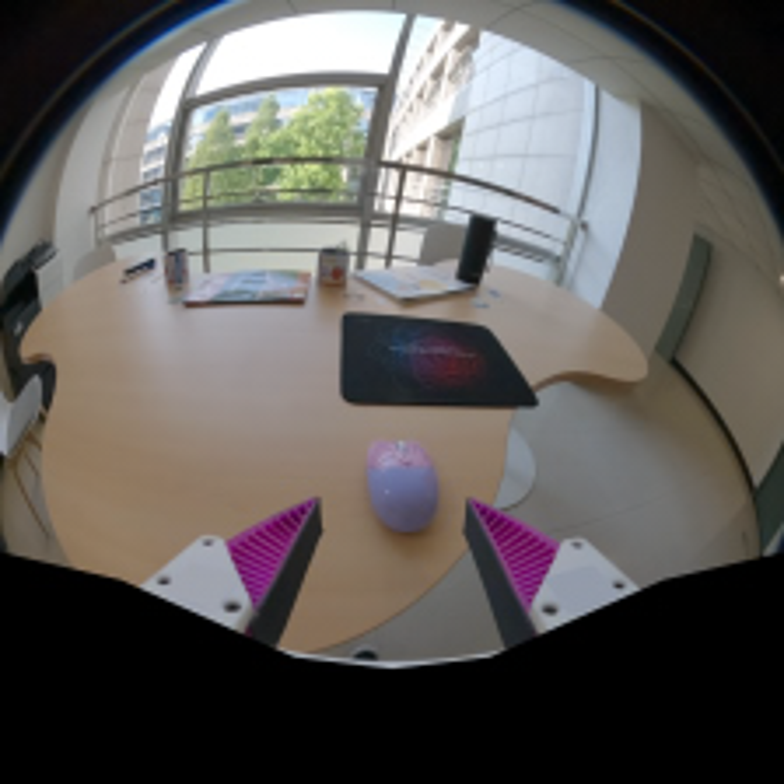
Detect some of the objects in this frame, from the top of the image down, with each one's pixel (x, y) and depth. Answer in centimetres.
- black speaker: [481, 232], 76.0 cm
- white chair: [442, 243], 144.8 cm
- drink can: [176, 264], 58.1 cm
- drink can: [334, 264], 61.2 cm
- magazine: [404, 281], 72.8 cm
- magazine: [264, 285], 62.1 cm
- black mouse pad: [386, 358], 45.9 cm
- purple computer mouse: [400, 474], 26.4 cm

